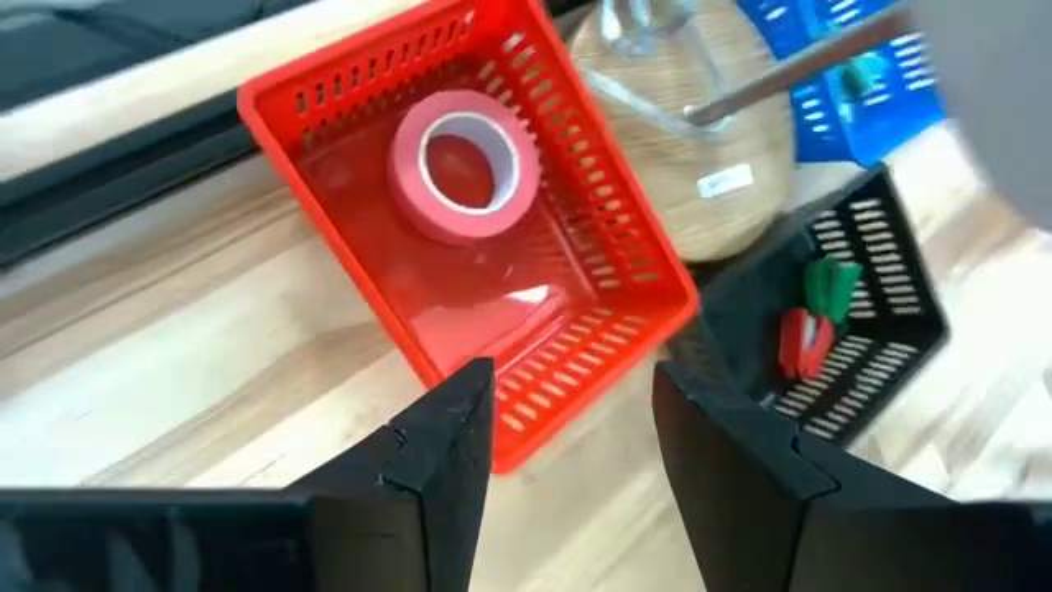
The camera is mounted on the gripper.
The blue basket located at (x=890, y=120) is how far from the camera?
approximately 0.317 meters
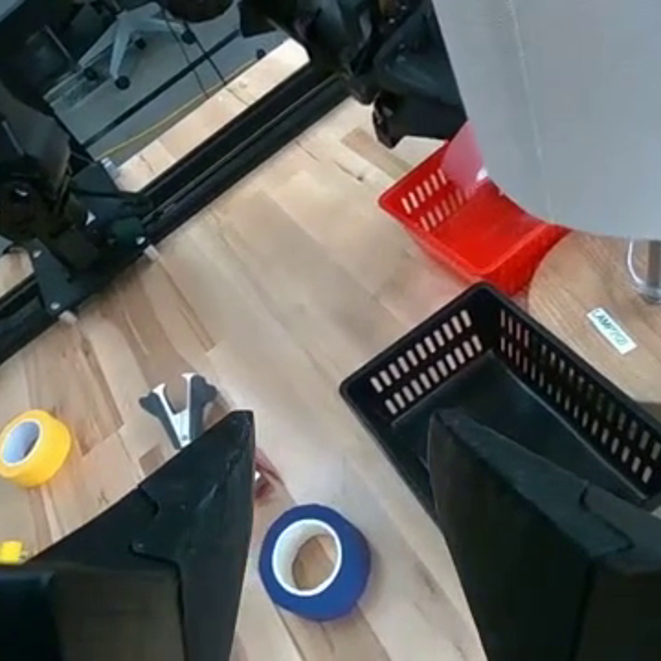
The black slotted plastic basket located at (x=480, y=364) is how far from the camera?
approximately 0.380 meters
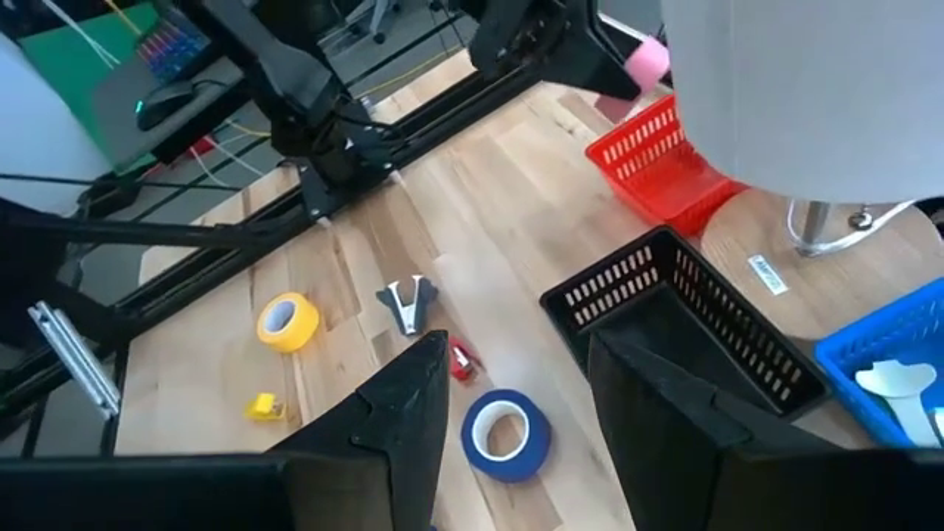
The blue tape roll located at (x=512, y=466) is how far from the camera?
approximately 0.324 meters
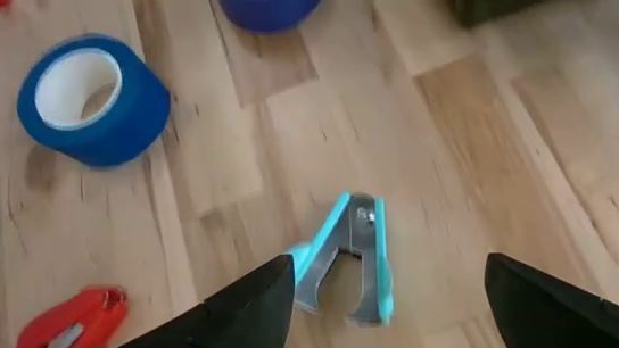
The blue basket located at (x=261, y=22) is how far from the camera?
approximately 0.195 meters
